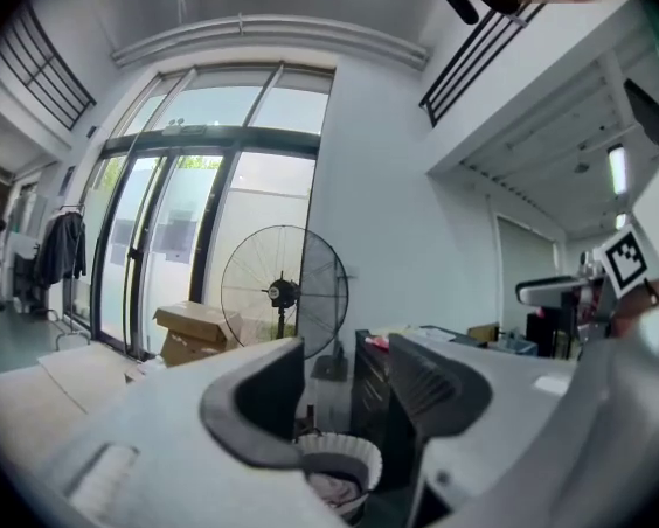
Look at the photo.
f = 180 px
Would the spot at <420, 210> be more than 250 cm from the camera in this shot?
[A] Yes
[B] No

B

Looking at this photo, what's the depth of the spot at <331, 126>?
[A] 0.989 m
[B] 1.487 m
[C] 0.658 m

B

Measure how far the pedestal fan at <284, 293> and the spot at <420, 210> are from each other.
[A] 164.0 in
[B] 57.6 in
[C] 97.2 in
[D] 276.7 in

B

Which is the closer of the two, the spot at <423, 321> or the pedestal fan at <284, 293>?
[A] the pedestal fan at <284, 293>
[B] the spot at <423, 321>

A

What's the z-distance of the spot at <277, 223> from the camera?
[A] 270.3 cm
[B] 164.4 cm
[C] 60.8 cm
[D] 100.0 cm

B

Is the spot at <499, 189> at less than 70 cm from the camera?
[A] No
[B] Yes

A

